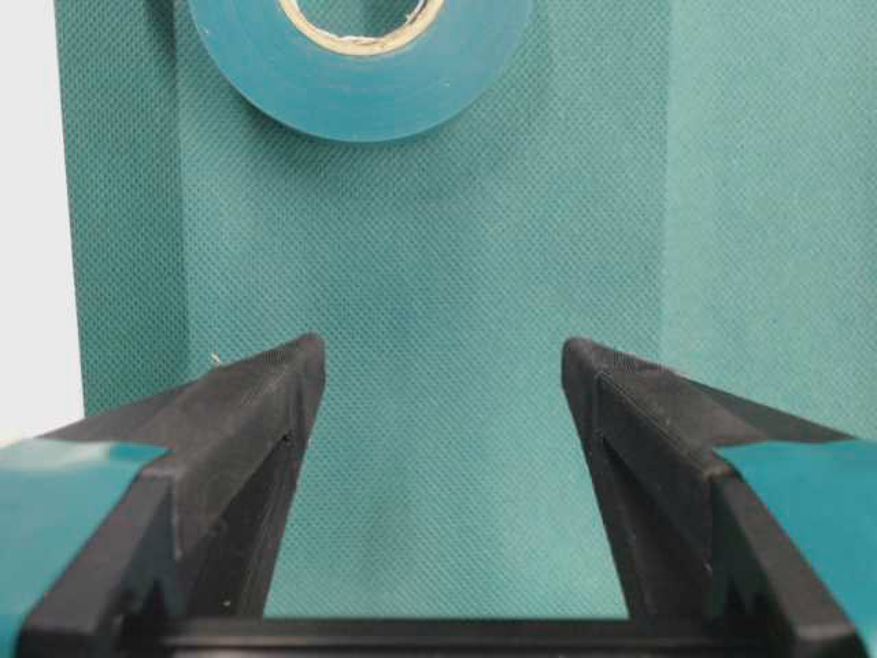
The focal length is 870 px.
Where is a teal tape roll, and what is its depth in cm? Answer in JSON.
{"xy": [346, 89], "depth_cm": 17.6}
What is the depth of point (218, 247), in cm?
19.6
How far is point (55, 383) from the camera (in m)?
0.160
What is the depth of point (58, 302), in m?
0.159
